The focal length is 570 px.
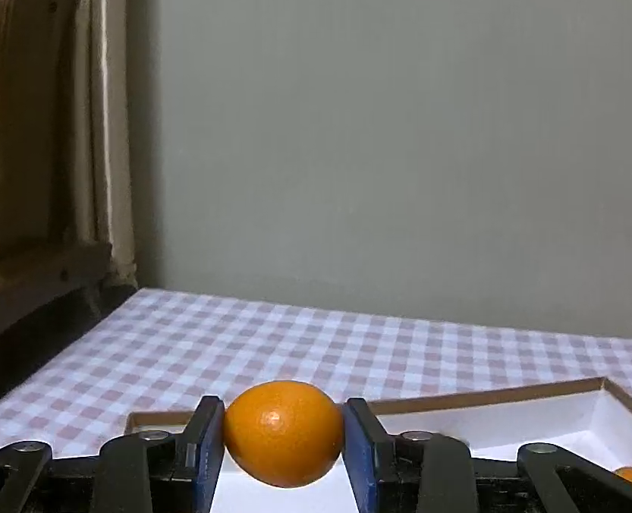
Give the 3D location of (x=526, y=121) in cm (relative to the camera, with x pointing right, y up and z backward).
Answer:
(22.0, 14.1, -55.2)

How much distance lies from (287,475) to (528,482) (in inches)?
2.68

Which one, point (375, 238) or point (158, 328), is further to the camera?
point (375, 238)

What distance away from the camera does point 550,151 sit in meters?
0.552

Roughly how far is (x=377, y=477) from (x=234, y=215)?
0.573 m

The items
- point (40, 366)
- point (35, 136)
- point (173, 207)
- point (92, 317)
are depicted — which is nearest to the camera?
point (40, 366)

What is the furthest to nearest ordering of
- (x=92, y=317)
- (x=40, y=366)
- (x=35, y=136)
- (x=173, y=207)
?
(x=173, y=207) > (x=92, y=317) > (x=35, y=136) > (x=40, y=366)

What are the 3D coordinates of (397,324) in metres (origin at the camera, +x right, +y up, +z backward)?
(0.084, -0.069, -0.576)

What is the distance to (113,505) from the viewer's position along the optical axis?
0.248ft

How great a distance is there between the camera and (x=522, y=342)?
1.744ft

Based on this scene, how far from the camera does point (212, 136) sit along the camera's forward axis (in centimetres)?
64.0

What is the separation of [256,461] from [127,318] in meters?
0.468

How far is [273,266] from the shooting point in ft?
2.172

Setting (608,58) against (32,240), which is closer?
(608,58)

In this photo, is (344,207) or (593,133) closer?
(593,133)

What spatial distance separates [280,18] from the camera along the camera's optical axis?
1.923 feet

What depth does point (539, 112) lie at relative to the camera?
545 mm

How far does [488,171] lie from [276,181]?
23.3 centimetres

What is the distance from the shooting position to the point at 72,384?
427mm

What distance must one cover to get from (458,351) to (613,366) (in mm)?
155

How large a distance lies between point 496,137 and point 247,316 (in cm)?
31.9

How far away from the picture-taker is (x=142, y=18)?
0.622m

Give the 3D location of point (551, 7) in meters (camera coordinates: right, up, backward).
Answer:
(0.247, 0.258, -0.513)
